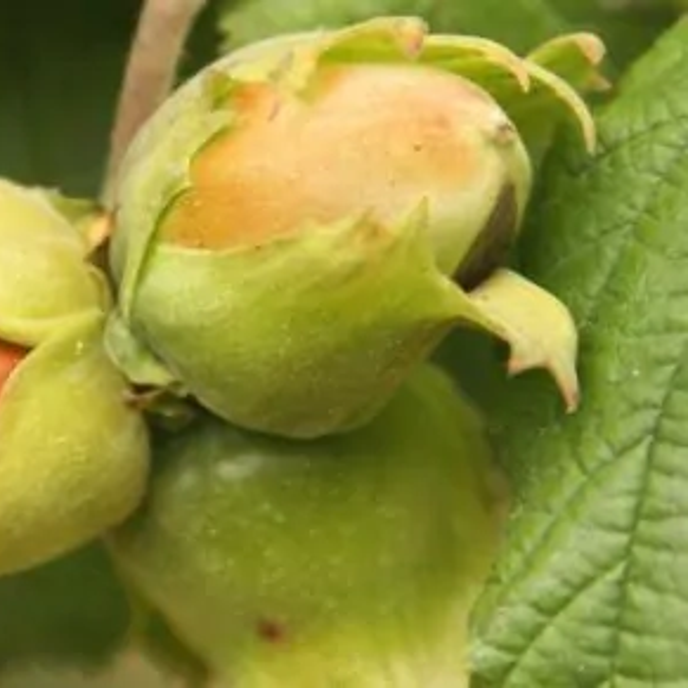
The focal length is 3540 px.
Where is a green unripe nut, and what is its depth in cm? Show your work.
Location: (339, 218)
Edges: (107, 346), (594, 81)
Span in the image = √((594 − 107)² + (346 − 81)²) = 554 px
Actual span ≈ 2.6 cm
Depth = focal length × actual span / span in the image = 3540 × 2.6 / 554 = 16.6 cm
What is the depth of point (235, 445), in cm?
17.5
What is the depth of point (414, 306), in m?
0.16
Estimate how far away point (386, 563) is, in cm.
17.4
